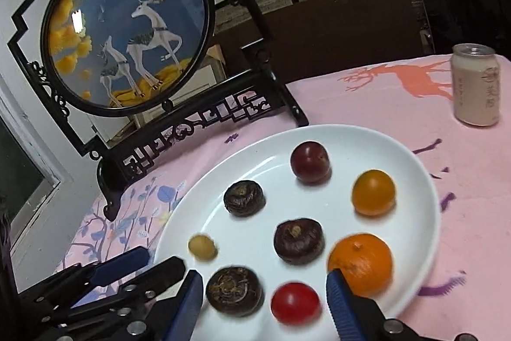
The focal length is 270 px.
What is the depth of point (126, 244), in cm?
35.4
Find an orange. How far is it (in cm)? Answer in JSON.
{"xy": [361, 263], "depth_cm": 15.5}
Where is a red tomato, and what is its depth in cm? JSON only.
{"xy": [296, 302], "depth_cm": 16.2}
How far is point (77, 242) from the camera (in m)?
0.430
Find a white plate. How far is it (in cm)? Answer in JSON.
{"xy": [422, 192], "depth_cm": 18.5}
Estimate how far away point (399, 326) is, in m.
0.074
